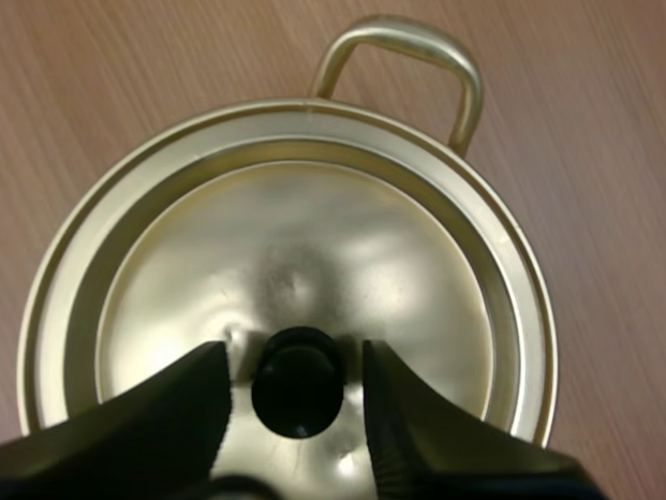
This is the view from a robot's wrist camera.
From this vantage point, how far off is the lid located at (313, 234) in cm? 14.0 cm
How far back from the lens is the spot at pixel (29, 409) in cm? 13.0 cm
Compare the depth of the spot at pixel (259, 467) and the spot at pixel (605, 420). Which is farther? The spot at pixel (605, 420)
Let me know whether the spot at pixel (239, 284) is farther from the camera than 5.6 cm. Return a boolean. True
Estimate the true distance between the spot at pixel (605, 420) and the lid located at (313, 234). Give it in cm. 18.1 cm
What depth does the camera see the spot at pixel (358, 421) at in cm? 13.4 cm
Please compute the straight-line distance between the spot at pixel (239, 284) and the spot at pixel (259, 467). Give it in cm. 5.9 cm
